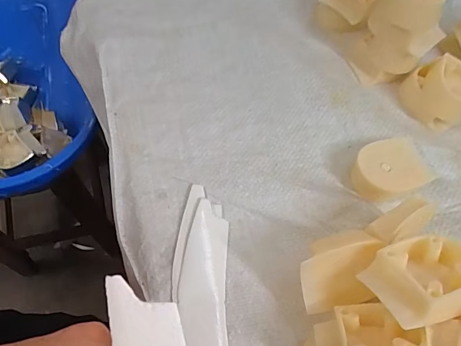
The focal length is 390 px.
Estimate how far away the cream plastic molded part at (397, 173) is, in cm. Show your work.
Endpoints: (350, 175), (434, 176)
Physical size ~ 7.0 cm
Size in the image = sqrt((434 - 350)**2 + (176 - 175)**2) = 84 px
Distance from the camera = focal length * physical size / size in the image = 390 * 7.0 / 84 = 32.5 cm
